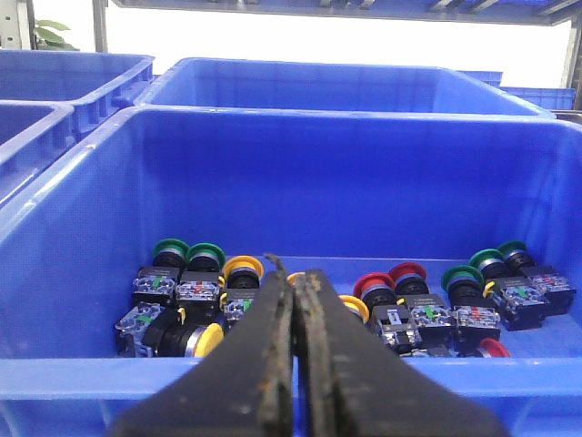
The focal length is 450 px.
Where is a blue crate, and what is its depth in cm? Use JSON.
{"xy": [196, 82], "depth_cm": 70.1}
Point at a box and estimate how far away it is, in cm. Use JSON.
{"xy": [124, 76], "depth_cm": 54.9}
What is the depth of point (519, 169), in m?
0.449
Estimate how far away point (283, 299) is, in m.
0.101
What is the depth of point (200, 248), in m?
0.426
